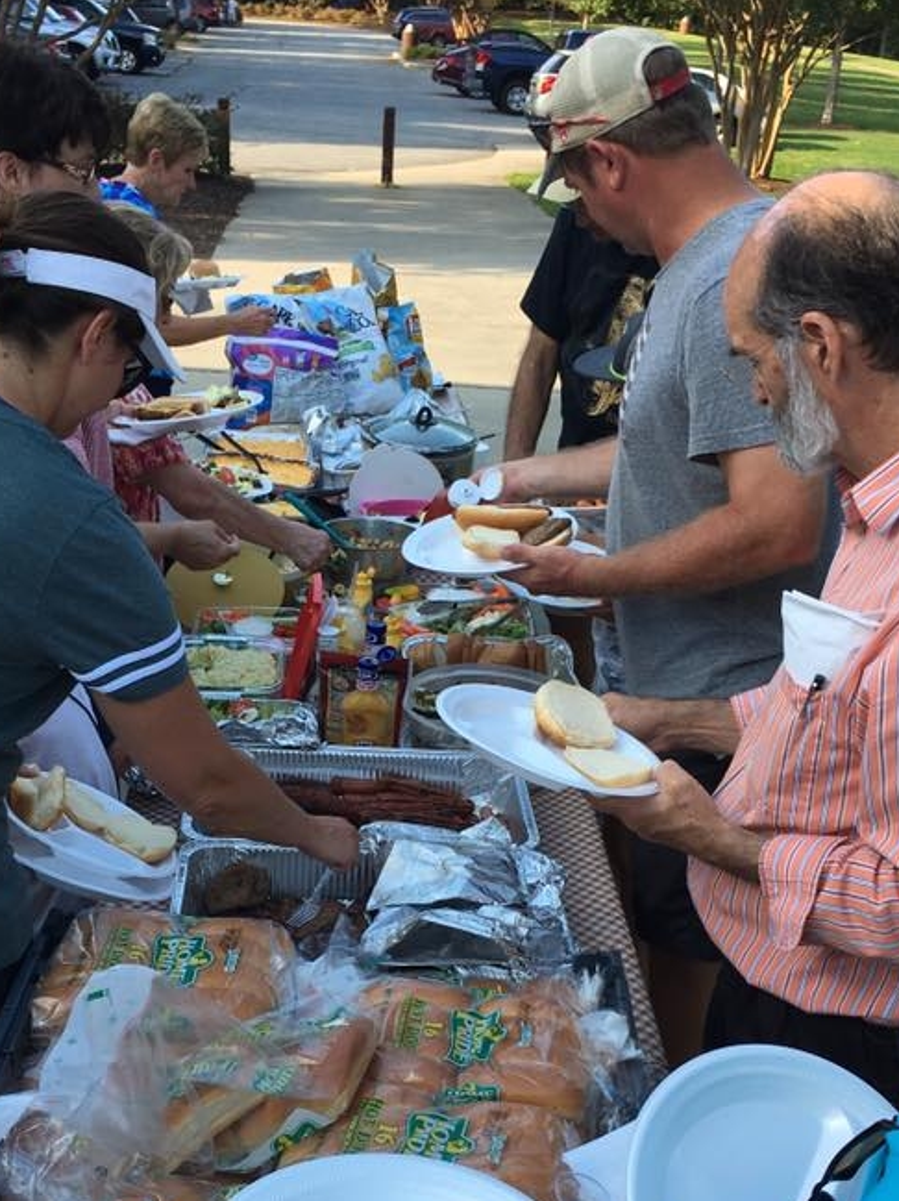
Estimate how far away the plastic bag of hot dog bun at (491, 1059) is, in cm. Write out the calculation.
Opposite edges: (375, 1056), (588, 1059)
Physical size ≈ 28.7 cm
Size in pixels = sqrt((588 - 375)^2 + (1059 - 1056)^2) = 213 px
Focal length ≈ 1310 px
Distance from the camera = focal length * physical size / size in pixels = 1310 * 28.7 / 213 = 176.5 cm
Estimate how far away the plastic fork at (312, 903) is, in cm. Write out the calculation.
Opposite edges: (335, 871), (289, 930)
Physical size ≈ 12.4 cm
Size in pixels = sqrt((335 - 289)^2 + (930 - 871)^2) = 75 px
Distance from the camera = focal length * physical size / size in pixels = 1310 * 12.4 / 75 = 216.6 cm
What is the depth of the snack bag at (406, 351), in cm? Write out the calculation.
Opposite edges: (399, 303), (418, 389)
Physical size ≈ 36.1 cm
Size in pixels = sqrt((418 - 399)^2 + (389 - 303)^2) = 88 px
Distance from the camera = focal length * physical size / size in pixels = 1310 * 36.1 / 88 = 537.4 cm
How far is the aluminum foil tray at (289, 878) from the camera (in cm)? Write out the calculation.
Opposite edges: (175, 878), (377, 876)
Physical size ≈ 34.6 cm
Size in pixels = sqrt((377 - 175)^2 + (878 - 876)^2) = 202 px
Distance from the camera = focal length * physical size / size in pixels = 1310 * 34.6 / 202 = 224.4 cm
